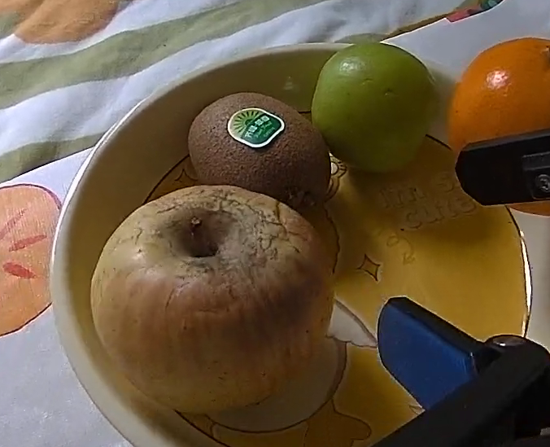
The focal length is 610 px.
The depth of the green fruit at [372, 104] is 23.3 centimeters.
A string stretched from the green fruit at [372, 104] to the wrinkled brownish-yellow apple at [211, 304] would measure 11.4 centimeters.
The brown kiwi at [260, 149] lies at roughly 22.4 centimeters from the camera.
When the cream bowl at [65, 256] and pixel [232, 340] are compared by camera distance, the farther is the cream bowl at [65, 256].
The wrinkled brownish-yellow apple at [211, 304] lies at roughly 15.9 centimeters from the camera.
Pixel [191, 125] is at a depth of 26.1 centimeters.
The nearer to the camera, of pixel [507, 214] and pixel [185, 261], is pixel [185, 261].
